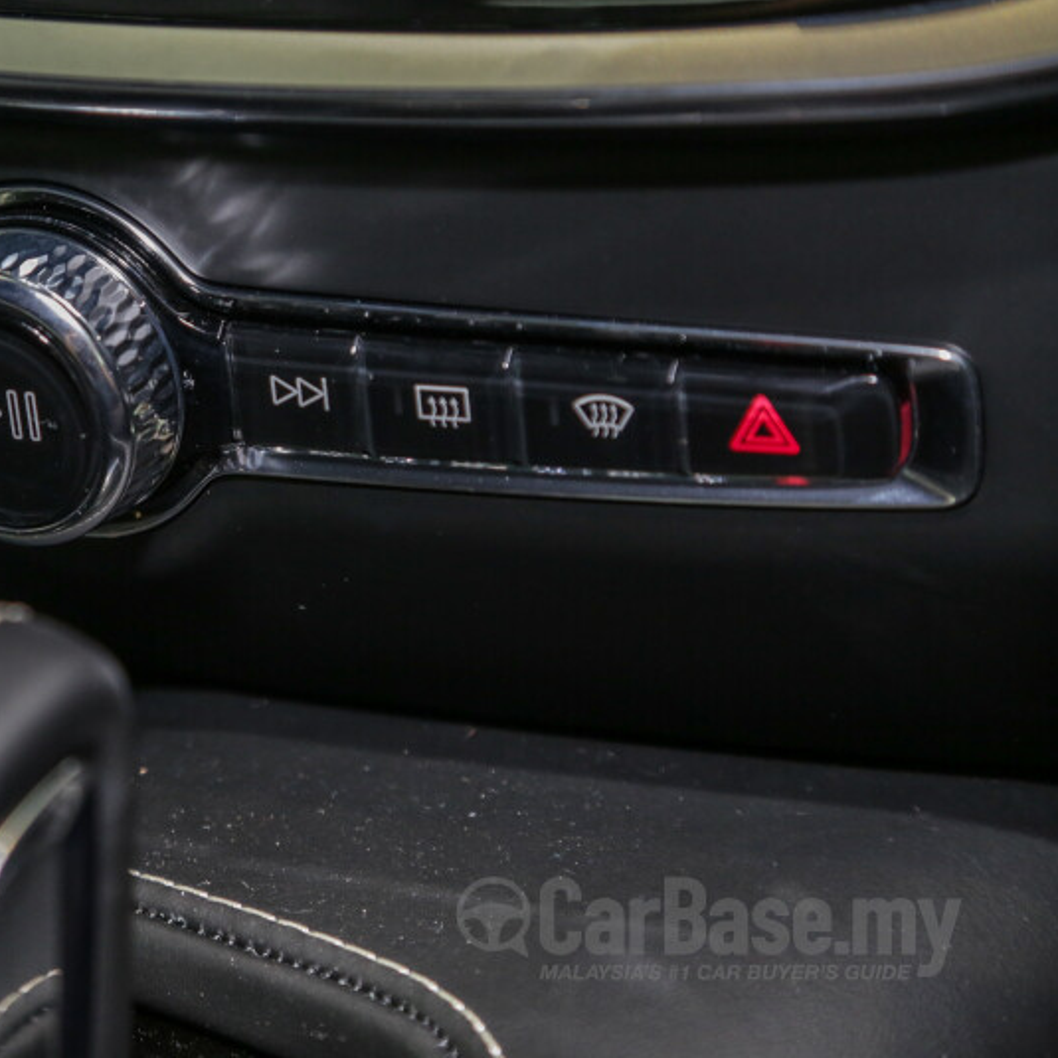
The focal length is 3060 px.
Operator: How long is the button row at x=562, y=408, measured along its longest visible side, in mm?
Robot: Approximately 82 mm.
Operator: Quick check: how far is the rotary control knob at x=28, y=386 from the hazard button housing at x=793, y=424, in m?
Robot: Approximately 0.094 m.
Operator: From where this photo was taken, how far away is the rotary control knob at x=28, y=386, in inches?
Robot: Approximately 15.1 in.
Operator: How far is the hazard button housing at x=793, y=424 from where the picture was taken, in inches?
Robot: Approximately 14.2 in.
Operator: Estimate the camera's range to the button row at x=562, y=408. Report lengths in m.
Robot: Approximately 0.371 m.
